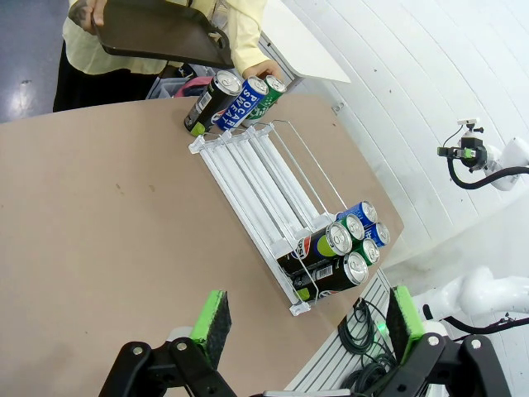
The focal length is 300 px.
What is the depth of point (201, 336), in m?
0.106
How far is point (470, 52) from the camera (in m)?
1.376
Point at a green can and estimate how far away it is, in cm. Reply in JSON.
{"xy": [276, 86], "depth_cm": 60.6}
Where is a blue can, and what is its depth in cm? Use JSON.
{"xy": [254, 91], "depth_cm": 55.6}
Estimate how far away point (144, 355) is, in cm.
9.1
